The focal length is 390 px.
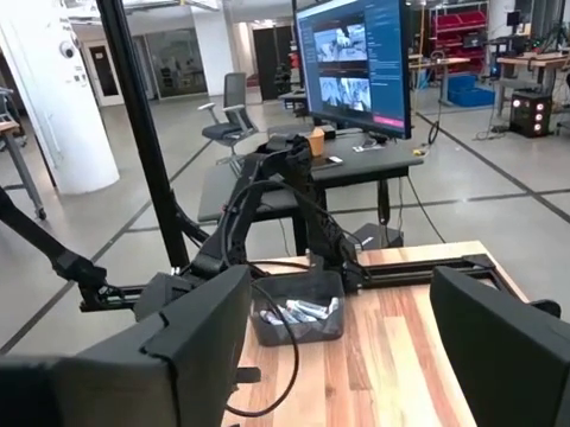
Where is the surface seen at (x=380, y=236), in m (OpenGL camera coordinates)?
(0.537, -0.130, -2.141)

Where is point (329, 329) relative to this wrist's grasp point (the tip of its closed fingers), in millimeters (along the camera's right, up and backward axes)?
(75, -216, -672)

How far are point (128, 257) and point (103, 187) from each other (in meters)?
1.94

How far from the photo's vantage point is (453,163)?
414.6 cm

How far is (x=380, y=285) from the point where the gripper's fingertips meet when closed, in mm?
856

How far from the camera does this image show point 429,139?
16.252ft

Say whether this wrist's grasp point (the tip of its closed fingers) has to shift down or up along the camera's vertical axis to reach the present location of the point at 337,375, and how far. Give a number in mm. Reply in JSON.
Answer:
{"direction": "down", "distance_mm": 277}

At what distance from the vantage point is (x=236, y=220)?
0.64 metres

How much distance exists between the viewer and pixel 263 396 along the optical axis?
0.68 metres

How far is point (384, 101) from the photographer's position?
113.8 cm

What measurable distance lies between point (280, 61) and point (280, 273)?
5184mm

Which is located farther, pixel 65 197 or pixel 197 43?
pixel 197 43

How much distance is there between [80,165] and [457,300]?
4.76m

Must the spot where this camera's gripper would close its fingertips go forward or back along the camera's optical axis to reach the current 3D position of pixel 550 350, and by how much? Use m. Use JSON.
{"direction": "back", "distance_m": 0.049}

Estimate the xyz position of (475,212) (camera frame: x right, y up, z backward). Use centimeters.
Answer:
(153.2, 0.4, -302.1)

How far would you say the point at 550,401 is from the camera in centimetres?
5.9

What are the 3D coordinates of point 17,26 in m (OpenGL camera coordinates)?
(-2.426, 1.699, -3.624)

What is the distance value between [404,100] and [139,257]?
242.7cm

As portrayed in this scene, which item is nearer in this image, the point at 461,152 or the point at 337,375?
the point at 337,375

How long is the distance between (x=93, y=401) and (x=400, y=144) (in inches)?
63.59

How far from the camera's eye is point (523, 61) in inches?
186.92

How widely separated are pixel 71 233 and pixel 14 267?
1.721 ft

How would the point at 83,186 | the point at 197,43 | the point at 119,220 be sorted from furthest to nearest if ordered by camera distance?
1. the point at 197,43
2. the point at 83,186
3. the point at 119,220

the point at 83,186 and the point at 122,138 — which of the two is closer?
the point at 83,186

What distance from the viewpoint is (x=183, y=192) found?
4095mm

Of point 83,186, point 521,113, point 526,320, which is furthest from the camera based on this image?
point 521,113

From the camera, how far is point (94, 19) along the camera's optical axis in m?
5.56
